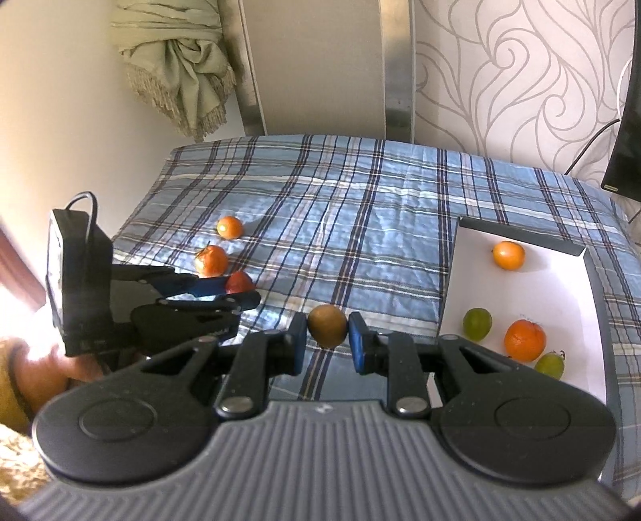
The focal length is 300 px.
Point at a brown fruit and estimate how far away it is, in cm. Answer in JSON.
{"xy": [327, 326], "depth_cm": 12.8}
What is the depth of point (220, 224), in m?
0.366
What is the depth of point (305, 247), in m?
0.351
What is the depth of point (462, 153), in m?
0.454
